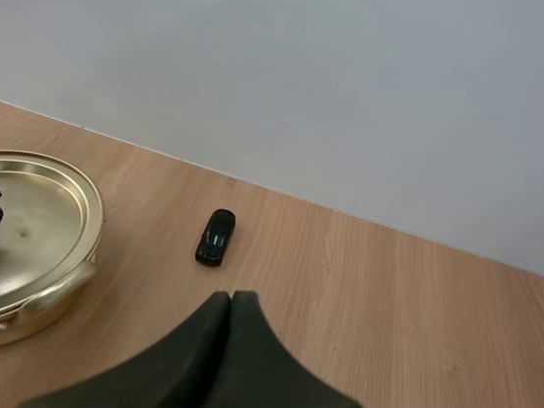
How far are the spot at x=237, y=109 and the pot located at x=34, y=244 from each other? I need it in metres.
It's about 0.239 metres.
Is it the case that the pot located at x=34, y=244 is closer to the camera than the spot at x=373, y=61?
yes
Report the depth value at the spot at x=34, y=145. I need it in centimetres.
It's roughly 46.3 centimetres from the lens.
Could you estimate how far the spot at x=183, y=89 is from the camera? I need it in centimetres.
About 42.5 centimetres.
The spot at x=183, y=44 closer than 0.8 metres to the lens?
yes
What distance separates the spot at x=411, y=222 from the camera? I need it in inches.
It's about 18.3 inches away.
